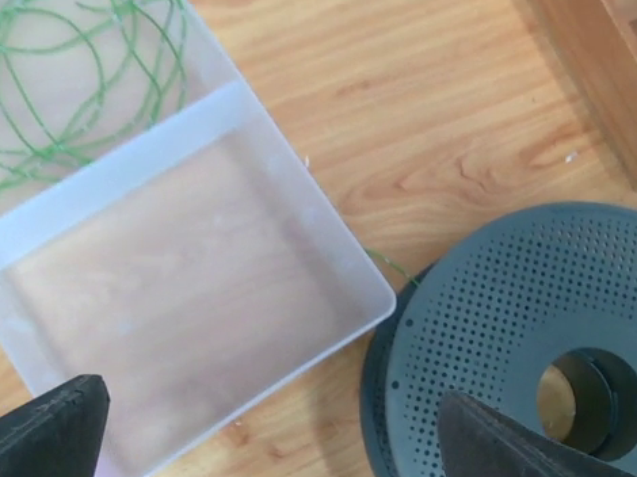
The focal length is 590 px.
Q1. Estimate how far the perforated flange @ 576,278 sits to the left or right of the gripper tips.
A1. Something like 14.5 centimeters right.

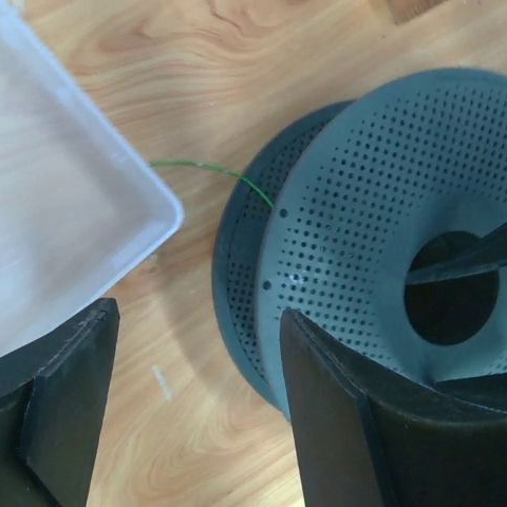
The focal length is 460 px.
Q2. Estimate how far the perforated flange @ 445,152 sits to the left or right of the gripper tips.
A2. Something like 10.8 centimeters right.

